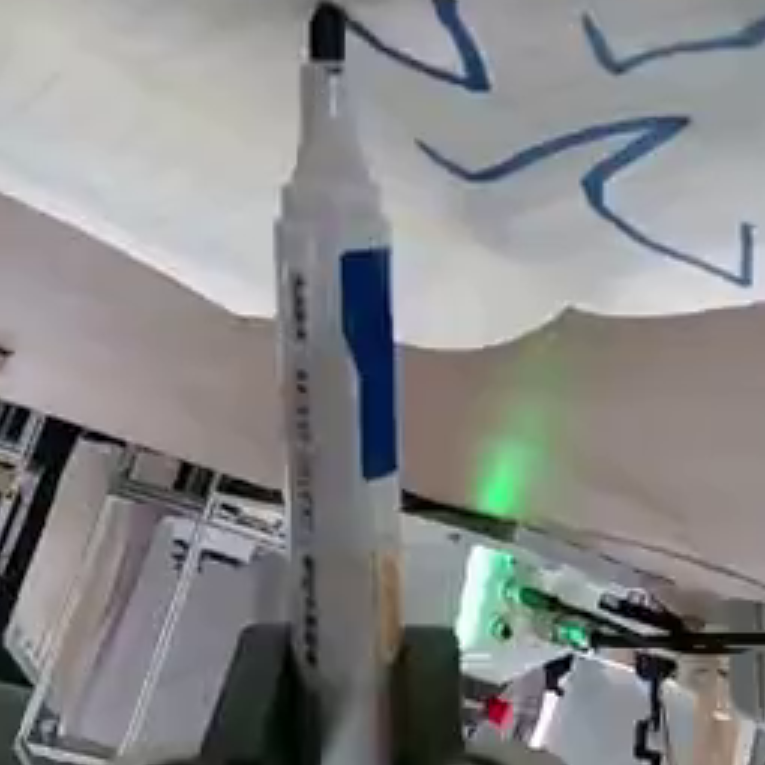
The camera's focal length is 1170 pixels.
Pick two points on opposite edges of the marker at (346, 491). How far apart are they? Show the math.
Physical span ≈ 1.3 cm
Opposite edges: (290, 493), (398, 490)
Span in pixels = √((398 - 290)² + (493 - 490)²) = 108 px
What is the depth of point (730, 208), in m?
0.17
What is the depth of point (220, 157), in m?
0.21
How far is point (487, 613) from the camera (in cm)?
85.0
